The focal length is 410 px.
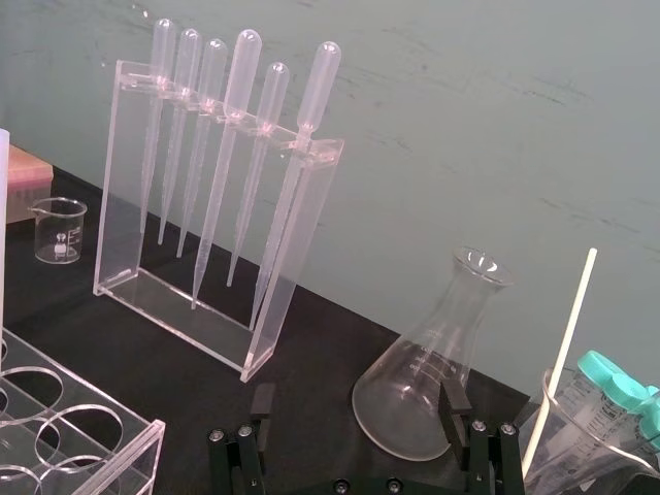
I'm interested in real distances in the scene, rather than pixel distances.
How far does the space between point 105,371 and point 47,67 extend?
0.81 m

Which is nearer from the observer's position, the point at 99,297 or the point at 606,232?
the point at 99,297

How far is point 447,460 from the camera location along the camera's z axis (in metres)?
0.30

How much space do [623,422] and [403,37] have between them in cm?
53.6

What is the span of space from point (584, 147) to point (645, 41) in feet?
0.44

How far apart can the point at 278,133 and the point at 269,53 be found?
0.47m

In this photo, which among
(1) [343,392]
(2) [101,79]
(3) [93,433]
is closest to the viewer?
(3) [93,433]

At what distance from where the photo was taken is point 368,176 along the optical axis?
2.167 ft

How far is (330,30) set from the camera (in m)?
0.61

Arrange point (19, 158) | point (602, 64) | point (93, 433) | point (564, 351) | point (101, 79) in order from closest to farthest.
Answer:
point (93, 433) < point (564, 351) < point (19, 158) < point (602, 64) < point (101, 79)

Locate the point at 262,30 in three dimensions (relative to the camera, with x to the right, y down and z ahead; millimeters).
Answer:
(-114, -357, 644)

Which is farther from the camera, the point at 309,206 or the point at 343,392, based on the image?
the point at 343,392

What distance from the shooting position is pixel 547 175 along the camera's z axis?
57.4cm

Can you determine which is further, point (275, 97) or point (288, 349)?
point (288, 349)

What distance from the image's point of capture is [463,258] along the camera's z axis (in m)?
0.27

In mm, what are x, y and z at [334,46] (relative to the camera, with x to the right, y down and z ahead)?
(0, -118, 230)

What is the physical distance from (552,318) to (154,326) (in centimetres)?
57.4

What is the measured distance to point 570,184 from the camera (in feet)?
1.86

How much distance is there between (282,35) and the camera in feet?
2.08

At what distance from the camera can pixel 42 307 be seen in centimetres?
31.0

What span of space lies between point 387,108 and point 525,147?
0.21 m

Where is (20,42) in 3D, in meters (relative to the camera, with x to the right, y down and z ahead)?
(-0.630, -0.424, 0.809)

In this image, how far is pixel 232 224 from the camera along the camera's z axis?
720 mm
